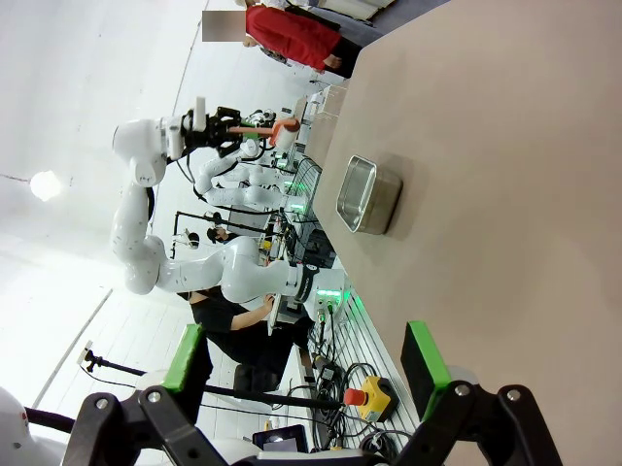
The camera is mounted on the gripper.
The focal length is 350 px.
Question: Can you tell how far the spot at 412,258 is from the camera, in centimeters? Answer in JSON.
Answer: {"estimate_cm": 51}

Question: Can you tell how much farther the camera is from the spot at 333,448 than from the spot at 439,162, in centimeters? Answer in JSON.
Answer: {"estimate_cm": 37}

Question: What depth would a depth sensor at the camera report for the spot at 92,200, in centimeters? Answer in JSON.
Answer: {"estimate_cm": 414}

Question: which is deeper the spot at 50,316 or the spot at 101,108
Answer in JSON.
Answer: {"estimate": "spot at 101,108"}

